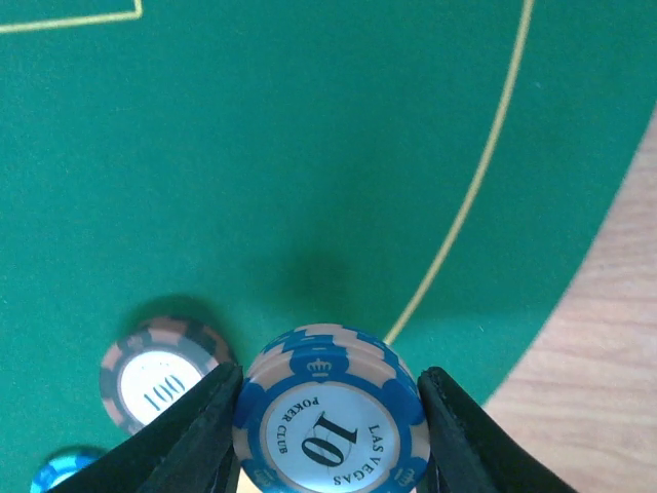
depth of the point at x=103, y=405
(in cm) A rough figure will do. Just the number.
13
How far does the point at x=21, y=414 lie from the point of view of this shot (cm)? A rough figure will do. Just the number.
13
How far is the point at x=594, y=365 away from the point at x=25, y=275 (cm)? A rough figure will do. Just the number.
17
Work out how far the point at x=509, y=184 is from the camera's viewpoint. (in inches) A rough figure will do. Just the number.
4
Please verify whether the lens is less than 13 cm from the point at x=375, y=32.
Yes
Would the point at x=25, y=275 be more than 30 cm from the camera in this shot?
No
